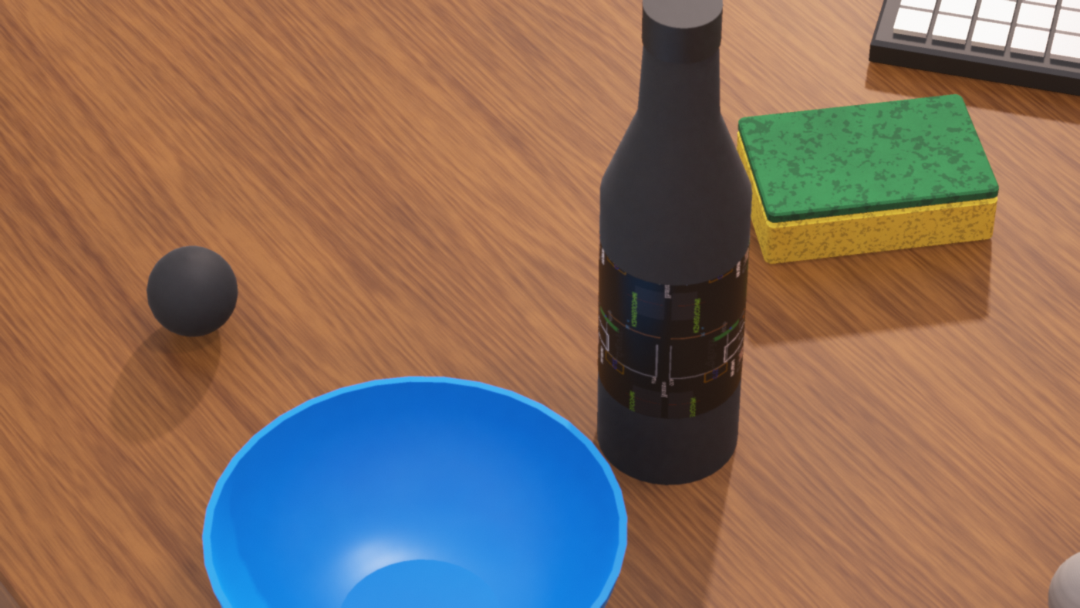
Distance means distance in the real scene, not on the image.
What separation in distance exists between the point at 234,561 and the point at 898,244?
0.358 metres

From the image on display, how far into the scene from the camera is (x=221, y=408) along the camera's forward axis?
1.271 m

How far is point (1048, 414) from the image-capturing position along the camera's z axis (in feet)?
4.154

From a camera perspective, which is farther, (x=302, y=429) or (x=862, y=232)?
(x=862, y=232)

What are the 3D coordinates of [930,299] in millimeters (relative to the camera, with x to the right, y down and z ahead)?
(174, -2, 1318)

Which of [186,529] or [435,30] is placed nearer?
[186,529]

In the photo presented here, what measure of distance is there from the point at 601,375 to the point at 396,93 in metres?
0.258

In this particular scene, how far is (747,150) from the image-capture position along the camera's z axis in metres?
1.346

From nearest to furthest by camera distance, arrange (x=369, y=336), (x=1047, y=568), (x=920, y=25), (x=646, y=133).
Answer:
(x=646, y=133) < (x=1047, y=568) < (x=369, y=336) < (x=920, y=25)

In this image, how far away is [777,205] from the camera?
4.319 feet

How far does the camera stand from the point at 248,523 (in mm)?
1173

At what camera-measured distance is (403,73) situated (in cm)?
143.5

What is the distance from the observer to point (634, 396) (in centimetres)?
120.7

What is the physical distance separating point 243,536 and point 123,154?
0.943ft

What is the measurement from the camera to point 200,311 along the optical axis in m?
1.278

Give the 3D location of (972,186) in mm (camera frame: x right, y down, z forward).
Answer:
(194, -53, 1325)

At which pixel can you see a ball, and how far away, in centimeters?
(192, 291), 127.6 centimeters

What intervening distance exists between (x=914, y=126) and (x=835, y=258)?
2.92 inches
